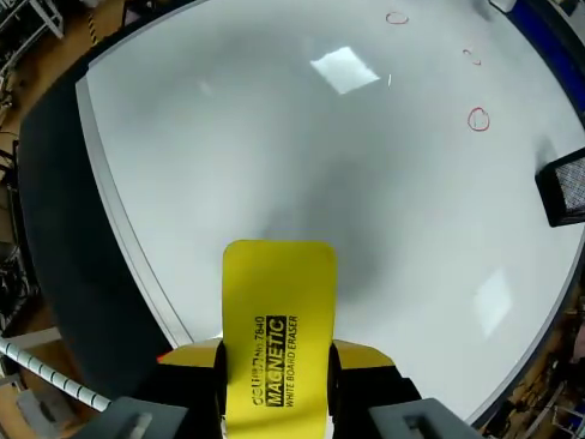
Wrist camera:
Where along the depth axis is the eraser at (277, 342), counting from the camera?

About 3.5 in from the camera.

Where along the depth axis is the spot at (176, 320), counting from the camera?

About 6.2 in from the camera.

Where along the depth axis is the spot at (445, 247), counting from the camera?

About 7.0 in from the camera.

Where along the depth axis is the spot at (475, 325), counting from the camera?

About 6.6 in from the camera.

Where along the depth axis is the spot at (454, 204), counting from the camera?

About 7.3 in from the camera.

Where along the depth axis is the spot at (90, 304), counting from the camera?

About 6.0 in from the camera.

